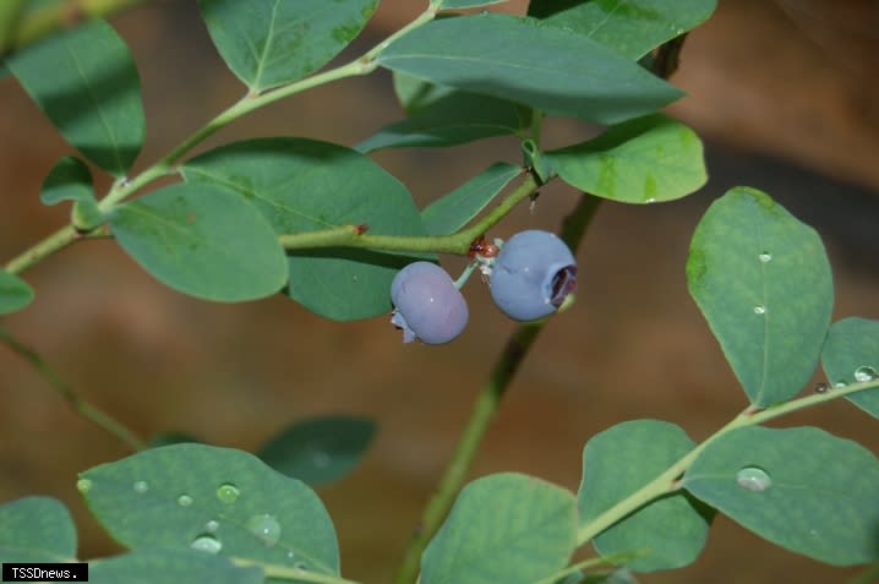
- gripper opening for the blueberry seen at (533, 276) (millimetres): 13
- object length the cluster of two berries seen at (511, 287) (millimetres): 26
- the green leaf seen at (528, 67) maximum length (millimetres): 36
